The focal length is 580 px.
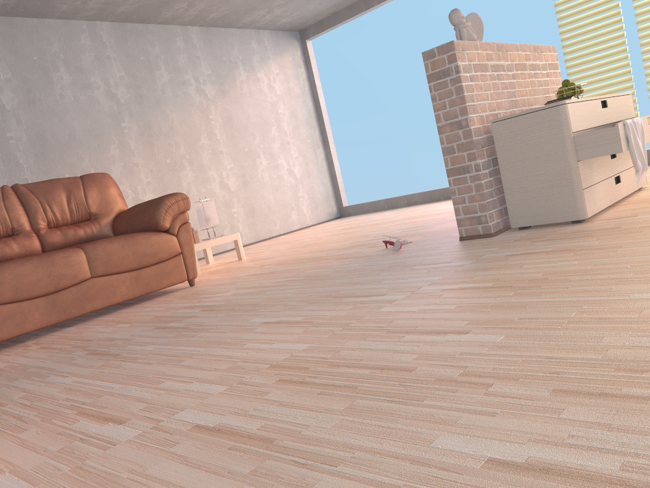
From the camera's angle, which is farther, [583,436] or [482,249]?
[482,249]

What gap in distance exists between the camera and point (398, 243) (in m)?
3.40

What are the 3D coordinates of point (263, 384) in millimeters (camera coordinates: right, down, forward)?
(-162, 371, 1530)

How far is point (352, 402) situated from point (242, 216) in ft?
17.7

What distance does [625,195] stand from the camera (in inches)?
132

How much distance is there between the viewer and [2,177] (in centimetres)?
477

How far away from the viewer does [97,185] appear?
4315 millimetres

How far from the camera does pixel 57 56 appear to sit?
17.0 feet

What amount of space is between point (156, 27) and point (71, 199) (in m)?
2.65

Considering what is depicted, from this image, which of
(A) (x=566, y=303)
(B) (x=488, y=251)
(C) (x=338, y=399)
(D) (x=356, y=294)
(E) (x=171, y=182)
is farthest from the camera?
(E) (x=171, y=182)

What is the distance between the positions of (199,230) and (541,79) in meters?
3.71

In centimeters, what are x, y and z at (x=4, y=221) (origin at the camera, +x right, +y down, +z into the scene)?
(-210, -15, 379)

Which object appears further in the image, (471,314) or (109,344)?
(109,344)

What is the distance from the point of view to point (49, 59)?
513 cm

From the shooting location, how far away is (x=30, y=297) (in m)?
3.20

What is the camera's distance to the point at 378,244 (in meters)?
3.92

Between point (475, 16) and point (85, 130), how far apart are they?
12.1 feet

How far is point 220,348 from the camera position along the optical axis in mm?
2023

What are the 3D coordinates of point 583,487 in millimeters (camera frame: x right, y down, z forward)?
(350, 329, 783)

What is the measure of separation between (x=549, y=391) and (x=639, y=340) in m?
0.30

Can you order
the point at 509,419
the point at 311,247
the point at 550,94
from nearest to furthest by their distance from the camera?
the point at 509,419 → the point at 550,94 → the point at 311,247

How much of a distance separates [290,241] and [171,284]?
6.93 ft

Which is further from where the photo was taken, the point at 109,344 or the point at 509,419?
the point at 109,344
